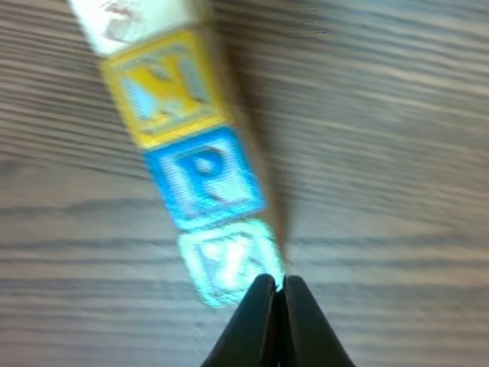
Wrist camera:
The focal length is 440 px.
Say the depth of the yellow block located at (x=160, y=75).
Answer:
About 128 mm.
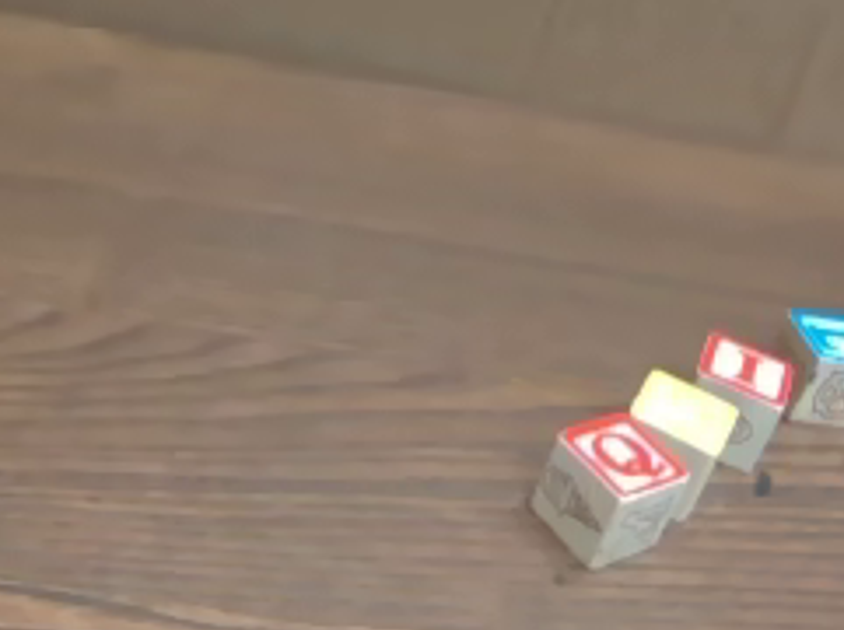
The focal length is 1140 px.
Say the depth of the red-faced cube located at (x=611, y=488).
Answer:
About 322 mm.
